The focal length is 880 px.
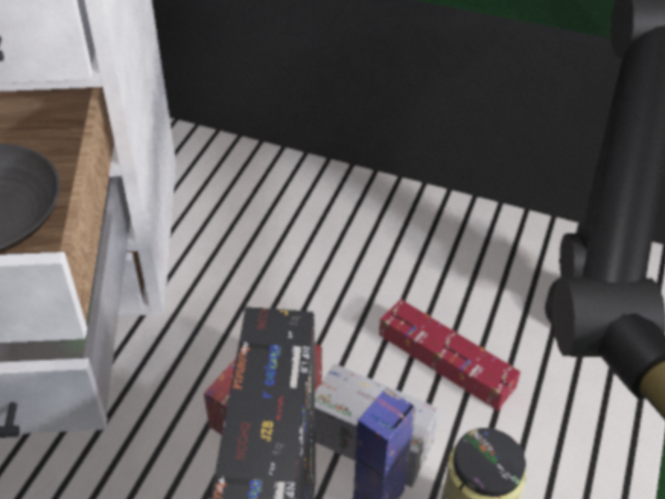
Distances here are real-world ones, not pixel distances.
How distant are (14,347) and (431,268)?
0.565m

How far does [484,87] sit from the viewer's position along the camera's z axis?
1.181m

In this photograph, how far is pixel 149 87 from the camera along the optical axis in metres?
1.113

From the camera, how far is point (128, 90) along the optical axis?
3.104 ft

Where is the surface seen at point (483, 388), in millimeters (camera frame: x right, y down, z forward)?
(178, 165, 1062)

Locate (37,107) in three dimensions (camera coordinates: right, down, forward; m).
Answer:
(-0.338, -0.163, 0.980)

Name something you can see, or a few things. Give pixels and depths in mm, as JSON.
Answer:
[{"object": "jar", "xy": [481, 492], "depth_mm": 846}, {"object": "box", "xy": [267, 448], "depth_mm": 684}]

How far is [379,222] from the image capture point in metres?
1.284

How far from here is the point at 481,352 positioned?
1086 millimetres

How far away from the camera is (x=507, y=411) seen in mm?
1071

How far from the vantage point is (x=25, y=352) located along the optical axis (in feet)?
3.088

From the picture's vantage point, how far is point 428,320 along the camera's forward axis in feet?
3.669
